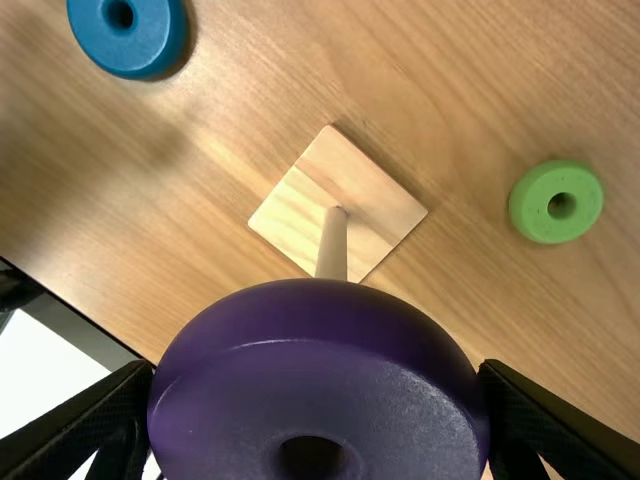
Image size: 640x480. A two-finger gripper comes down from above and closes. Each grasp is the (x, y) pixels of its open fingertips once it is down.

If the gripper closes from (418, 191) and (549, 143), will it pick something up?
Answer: No

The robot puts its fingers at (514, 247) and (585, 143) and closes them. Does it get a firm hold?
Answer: Yes

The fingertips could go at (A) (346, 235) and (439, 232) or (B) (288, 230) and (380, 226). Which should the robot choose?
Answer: B

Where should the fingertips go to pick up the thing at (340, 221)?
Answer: [[285, 233], [383, 233]]

